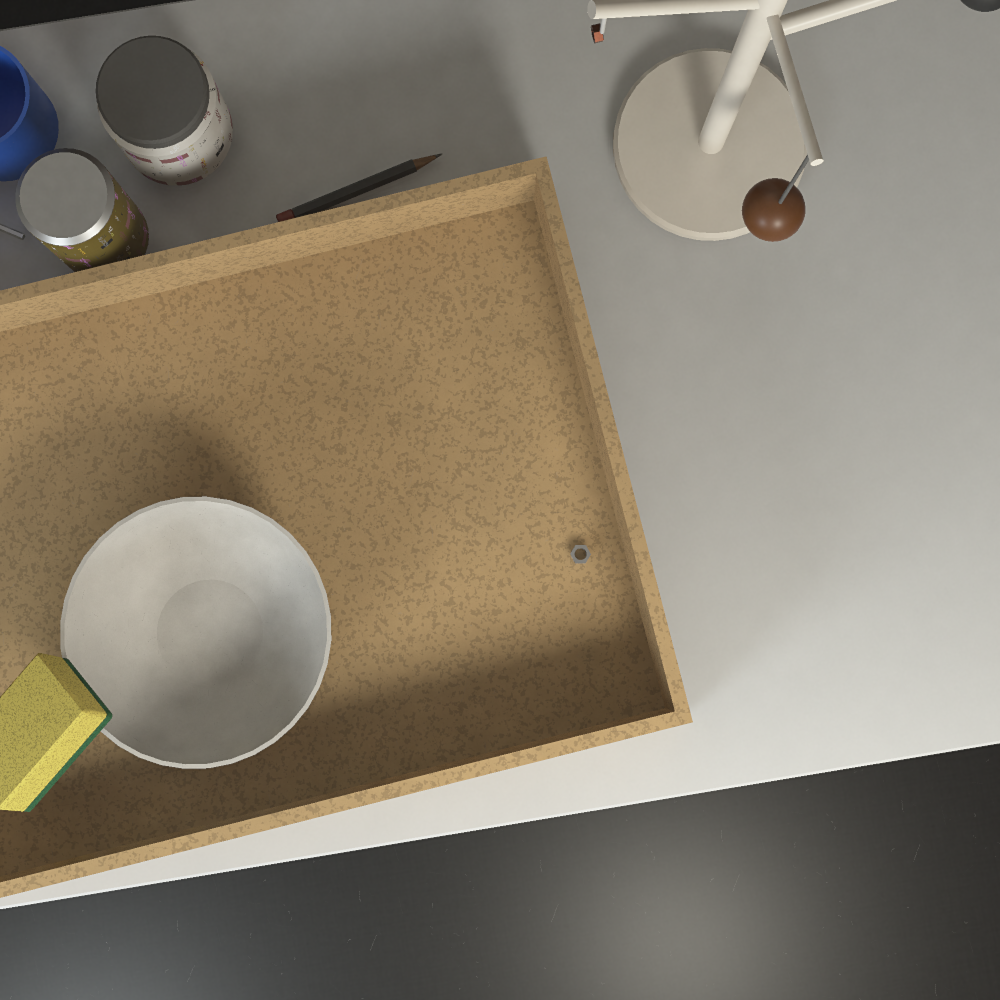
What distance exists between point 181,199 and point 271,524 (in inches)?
10.35

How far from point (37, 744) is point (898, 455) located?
63.3 cm

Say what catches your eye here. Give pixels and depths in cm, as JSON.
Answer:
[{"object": "can", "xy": [79, 210], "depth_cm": 115.4}, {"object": "jar", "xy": [164, 110], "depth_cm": 118.0}]

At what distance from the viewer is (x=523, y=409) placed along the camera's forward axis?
1262 millimetres

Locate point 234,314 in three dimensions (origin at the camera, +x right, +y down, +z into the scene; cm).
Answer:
(-19.3, -13.5, 126.8)

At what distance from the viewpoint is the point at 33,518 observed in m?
1.255

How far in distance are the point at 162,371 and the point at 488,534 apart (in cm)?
26.4

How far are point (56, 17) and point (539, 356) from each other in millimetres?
610

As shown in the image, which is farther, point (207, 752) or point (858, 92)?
point (858, 92)

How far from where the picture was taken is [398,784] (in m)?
1.168

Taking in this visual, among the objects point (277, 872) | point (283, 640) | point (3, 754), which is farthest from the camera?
point (277, 872)

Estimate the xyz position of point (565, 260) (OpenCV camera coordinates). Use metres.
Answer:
(0.045, -0.164, 1.198)

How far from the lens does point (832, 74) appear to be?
128.7 centimetres

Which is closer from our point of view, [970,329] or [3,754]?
[3,754]

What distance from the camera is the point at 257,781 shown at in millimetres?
1239

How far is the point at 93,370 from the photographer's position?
126.5cm

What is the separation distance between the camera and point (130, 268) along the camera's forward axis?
1.198m

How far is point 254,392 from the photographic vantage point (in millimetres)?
1263
